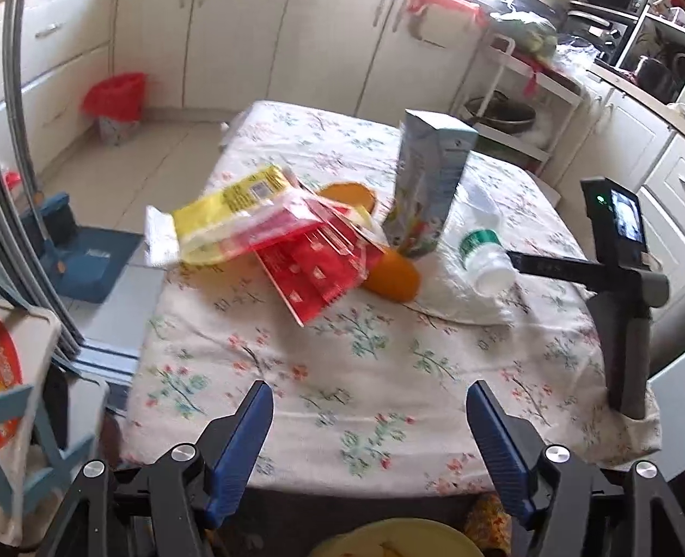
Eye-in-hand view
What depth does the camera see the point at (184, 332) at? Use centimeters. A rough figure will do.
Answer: 19 centimeters
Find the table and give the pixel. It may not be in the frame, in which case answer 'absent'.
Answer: (370, 381)
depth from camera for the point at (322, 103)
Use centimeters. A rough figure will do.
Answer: 121 centimeters
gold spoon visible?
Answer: nope
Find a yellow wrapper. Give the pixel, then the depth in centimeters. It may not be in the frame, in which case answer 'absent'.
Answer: (225, 213), 25 centimeters
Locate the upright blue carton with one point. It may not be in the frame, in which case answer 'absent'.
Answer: (433, 180)
